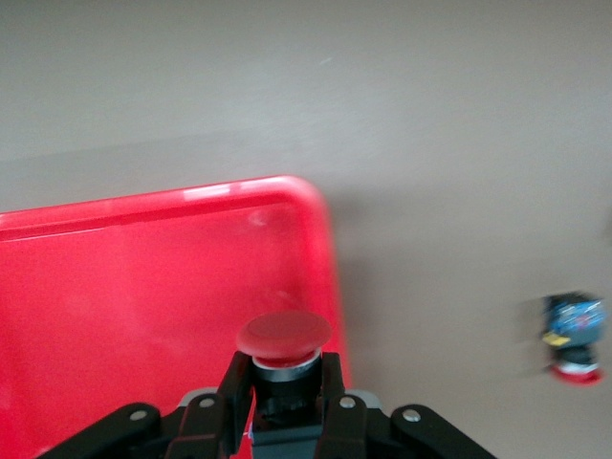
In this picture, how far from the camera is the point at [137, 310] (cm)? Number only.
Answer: 33.3
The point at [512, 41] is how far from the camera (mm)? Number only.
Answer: 310
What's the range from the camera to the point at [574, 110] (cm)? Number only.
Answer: 32.1
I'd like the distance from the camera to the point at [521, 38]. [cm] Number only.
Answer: 31.0
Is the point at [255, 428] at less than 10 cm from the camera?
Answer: No
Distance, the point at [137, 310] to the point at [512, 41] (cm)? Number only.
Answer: 40.1
